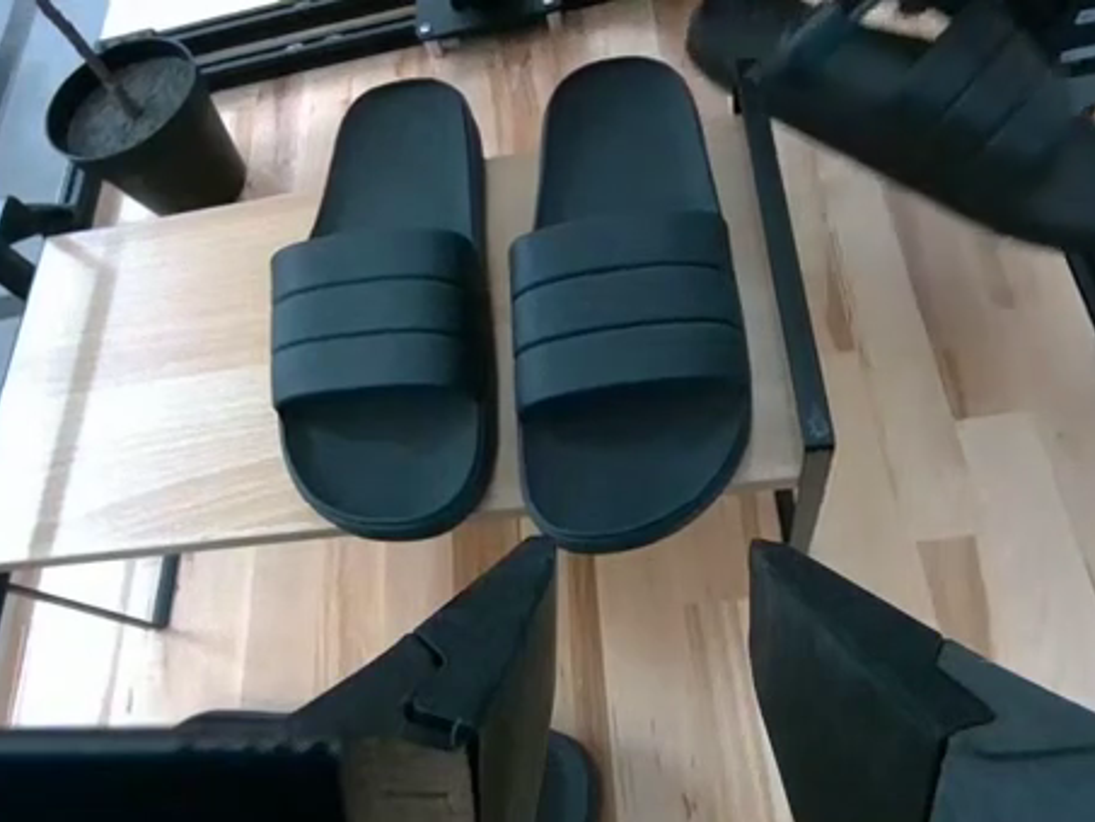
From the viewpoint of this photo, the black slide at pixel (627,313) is 0.295 m away.
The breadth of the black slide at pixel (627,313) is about 0.087 m.
